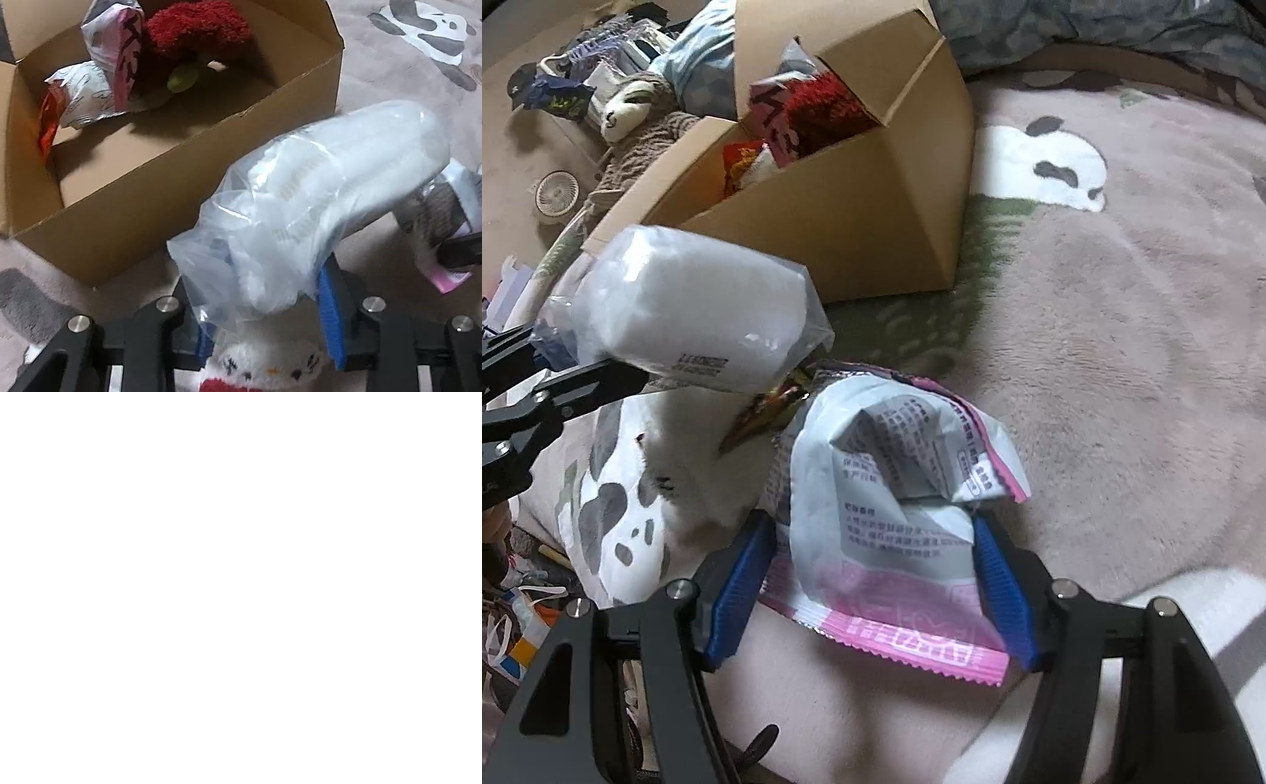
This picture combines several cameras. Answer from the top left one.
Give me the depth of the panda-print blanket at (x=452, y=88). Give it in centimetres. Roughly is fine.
30 cm
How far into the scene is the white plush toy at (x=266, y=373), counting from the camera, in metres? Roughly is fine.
0.14 m
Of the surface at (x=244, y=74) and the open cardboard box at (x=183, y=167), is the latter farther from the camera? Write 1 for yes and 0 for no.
0
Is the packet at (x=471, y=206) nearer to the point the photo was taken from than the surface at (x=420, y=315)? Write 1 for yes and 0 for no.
1
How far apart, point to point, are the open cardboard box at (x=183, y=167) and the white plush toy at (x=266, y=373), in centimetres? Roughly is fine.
12 cm
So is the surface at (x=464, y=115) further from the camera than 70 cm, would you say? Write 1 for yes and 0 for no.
0
